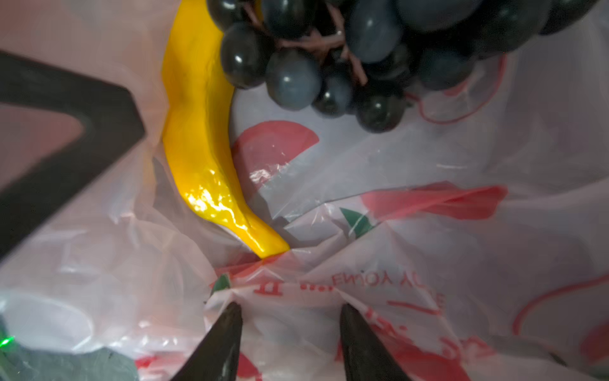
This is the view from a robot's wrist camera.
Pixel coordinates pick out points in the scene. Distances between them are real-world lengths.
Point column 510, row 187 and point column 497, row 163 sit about 1.1 cm from each other.
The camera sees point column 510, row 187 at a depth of 9.5 cm.
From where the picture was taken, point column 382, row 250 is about 9.7 cm away.
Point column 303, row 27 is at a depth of 7.1 cm.
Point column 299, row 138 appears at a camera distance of 11.1 cm.
